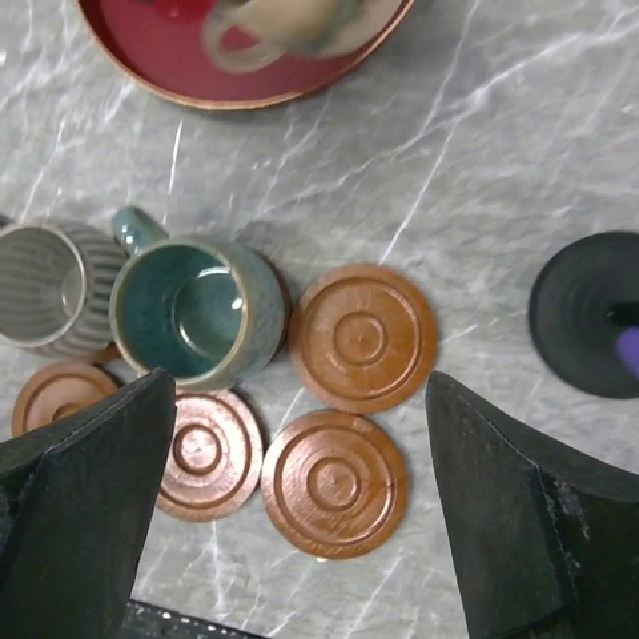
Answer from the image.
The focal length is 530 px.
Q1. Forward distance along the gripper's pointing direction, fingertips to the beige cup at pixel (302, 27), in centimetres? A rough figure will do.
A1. 19 cm

